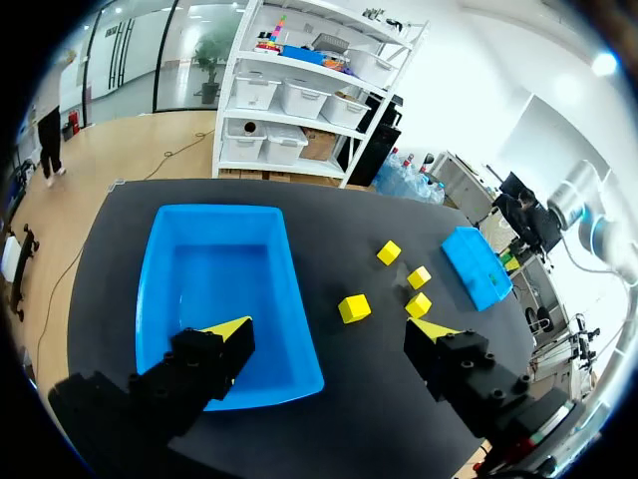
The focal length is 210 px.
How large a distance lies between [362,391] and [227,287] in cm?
22.4

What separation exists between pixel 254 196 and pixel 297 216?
0.091m

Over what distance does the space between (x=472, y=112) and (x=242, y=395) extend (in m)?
3.506

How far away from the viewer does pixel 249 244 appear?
30.0 cm

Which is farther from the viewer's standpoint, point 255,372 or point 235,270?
point 235,270

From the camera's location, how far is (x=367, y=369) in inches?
9.72

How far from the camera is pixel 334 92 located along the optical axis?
1.251 meters

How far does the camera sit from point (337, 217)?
1.390 ft

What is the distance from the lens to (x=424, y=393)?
0.242 metres

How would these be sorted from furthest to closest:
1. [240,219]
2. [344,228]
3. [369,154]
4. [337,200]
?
[369,154] → [337,200] → [344,228] → [240,219]

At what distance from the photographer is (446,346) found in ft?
0.214

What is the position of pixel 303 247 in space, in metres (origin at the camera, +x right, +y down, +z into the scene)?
(-0.041, 0.006, 0.339)

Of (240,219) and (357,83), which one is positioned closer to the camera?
(240,219)

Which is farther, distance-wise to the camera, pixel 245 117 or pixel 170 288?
pixel 245 117

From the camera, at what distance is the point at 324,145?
1597 millimetres

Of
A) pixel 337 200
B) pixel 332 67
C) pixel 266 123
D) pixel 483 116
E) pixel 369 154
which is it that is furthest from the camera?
pixel 483 116

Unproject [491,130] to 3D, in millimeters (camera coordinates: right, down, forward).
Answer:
(2709, -1891, 2301)

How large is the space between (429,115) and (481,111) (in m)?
1.093

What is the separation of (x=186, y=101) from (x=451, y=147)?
12.314 feet

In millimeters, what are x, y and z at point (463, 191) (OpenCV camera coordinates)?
(1997, -789, 2594)

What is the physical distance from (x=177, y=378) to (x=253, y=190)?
0.377 meters

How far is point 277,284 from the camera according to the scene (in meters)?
0.256

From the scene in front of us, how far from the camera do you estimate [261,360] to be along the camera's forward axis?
209 mm
